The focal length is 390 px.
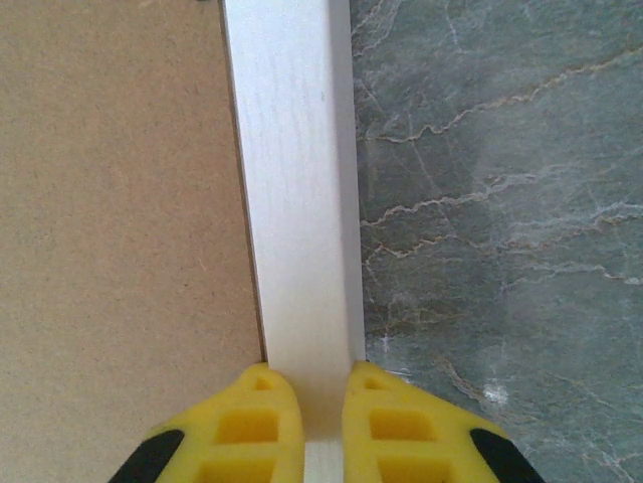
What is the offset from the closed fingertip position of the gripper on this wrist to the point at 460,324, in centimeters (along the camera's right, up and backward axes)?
(3.5, 1.3, -0.8)

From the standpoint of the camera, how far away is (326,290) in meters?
0.079

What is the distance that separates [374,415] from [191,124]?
79 millimetres

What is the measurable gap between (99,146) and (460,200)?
0.311 feet

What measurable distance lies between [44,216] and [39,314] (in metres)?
0.035

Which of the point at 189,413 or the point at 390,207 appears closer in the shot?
the point at 189,413

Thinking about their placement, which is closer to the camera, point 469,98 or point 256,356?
point 469,98

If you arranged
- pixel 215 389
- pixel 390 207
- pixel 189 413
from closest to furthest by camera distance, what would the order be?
pixel 189 413 < pixel 390 207 < pixel 215 389

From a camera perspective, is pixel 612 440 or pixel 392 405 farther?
pixel 612 440

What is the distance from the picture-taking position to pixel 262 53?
0.231ft

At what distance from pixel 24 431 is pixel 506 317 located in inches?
6.93

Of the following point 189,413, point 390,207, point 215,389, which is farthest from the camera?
point 215,389

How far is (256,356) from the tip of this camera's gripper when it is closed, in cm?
2.9

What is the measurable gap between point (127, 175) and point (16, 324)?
2.84 inches

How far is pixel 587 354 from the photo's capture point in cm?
9.7

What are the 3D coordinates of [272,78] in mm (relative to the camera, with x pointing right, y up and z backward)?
(-10, 29, -71)

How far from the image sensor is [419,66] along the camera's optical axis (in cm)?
8.7

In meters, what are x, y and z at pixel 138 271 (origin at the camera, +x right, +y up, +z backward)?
(-0.054, -0.010, -0.113)

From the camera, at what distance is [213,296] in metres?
0.110

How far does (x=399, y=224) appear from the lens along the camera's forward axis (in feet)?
0.320

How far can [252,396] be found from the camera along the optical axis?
2.94 inches

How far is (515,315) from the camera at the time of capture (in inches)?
3.85

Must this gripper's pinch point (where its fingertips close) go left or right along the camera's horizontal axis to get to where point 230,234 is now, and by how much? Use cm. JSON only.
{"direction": "left", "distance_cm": 2.6}

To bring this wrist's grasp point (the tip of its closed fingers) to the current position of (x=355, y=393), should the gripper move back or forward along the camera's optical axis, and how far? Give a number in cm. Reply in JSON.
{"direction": "back", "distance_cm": 1.7}

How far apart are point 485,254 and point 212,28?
8.4cm

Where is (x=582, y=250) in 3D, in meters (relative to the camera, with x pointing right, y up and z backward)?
(0.059, -0.003, -0.090)

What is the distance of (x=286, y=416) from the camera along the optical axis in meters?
0.068
